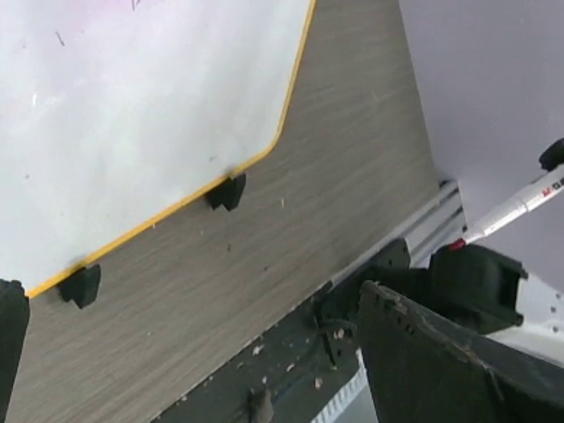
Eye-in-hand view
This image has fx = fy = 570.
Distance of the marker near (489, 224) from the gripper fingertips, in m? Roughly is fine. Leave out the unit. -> 0.17
